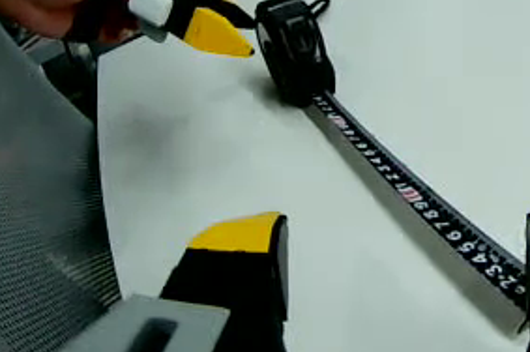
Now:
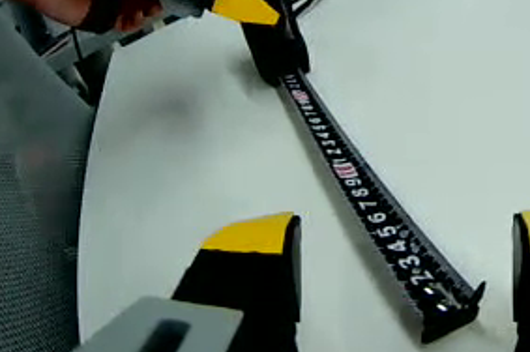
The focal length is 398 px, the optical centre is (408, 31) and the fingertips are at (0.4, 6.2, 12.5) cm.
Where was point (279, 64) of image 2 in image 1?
[308, 85]
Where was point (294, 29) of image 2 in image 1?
[321, 51]
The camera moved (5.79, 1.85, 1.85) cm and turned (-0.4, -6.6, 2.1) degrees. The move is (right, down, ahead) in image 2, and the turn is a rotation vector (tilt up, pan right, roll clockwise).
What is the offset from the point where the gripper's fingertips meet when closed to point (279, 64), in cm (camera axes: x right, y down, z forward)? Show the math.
In image 1: (308, 85)
Lens distortion: small
Corrected for the turn = (308, 85) rotated by (0.4, 6.6, -2.1) degrees = (358, 84)
Shift in x = 358 − 279 = 79 px
Pixels from centre = 358 − 408 = -50 px
Depth = (focal length × move right − pixels from centre × move ahead) ÷ shift = (398 × 5.79 − (-50) × 1.85) ÷ 79 = (2304.42 − (-92.5)) ÷ 79 = 2396.92 ÷ 79 = 30.3 cm
Right of the camera ≈ -10.2 cm
Down from the camera ≈ 2.6 cm
Offset = (right, down, depth) − fingertips = (-10.2, 2.6, 30.3) − (0.4, 6.2, 12.5) = (-10.6, -3.6, 17.8) cm
Would closing now pinch that exact spot? no
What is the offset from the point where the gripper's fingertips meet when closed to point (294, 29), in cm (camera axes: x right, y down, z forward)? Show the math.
In image 1: (321, 51)
Lens distortion: small
Corrected for the turn = (321, 51) rotated by (0.4, 6.6, -2.1) degrees = (369, 50)
Shift in x = 369 − 294 = 75 px
Pixels from centre = 369 − 408 = -39 px
Depth = (focal length × move right − pixels from centre × move ahead) ÷ shift = (398 × 5.79 − (-39) × 1.85) ÷ 75 = (2304.42 − (-72.15)) ÷ 75 = 2376.57 ÷ 75 = 31.7 cm
Right of the camera ≈ -9.3 cm
Down from the camera ≈ -0.2 cm
Offset = (right, down, depth) − fingertips = (-9.3, -0.2, 31.7) − (0.4, 6.2, 12.5) = (-9.7, -6.4, 19.2) cm
Would closing now pinch that exact spot? no
